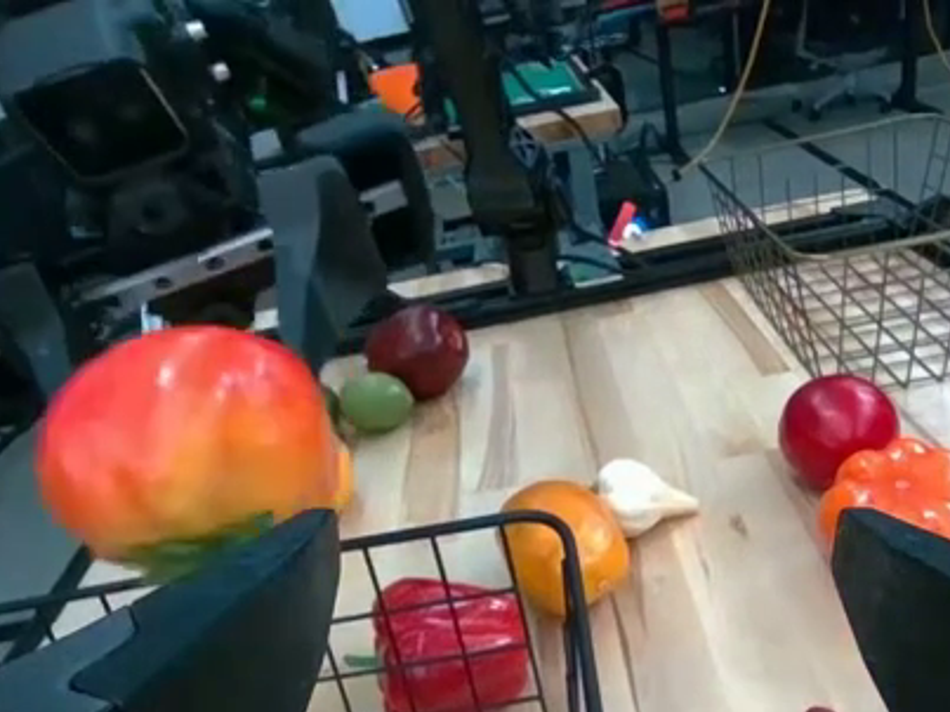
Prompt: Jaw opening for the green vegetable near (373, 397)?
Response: 2.3 in

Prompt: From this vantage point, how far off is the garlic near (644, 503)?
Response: 17.5 in

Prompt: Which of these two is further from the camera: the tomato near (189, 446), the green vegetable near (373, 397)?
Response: The green vegetable

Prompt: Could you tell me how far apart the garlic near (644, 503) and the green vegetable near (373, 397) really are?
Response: 10.2 in

